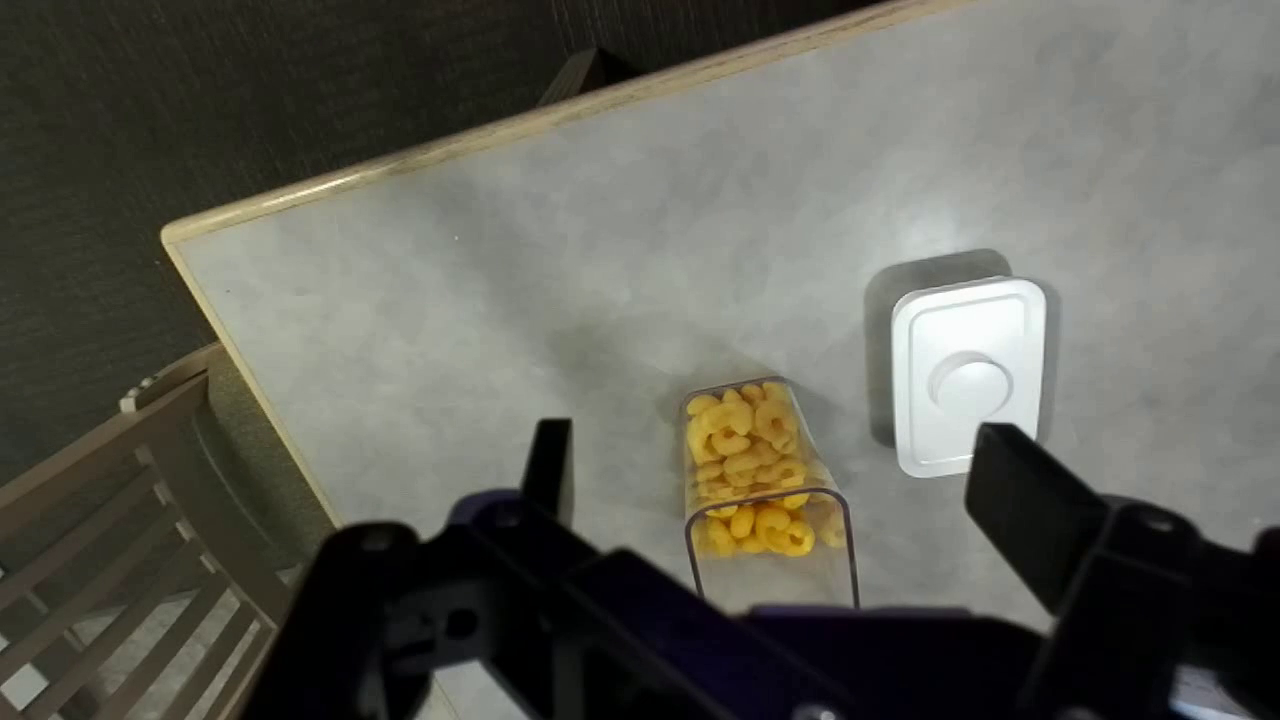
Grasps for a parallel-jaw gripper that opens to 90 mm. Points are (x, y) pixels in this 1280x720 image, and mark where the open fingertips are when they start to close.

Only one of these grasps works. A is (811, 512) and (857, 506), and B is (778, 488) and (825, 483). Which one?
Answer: A

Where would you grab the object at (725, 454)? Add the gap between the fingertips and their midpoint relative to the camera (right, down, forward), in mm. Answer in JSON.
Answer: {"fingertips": [[814, 520], [857, 512]], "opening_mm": 29, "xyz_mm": [132, 104, 499]}

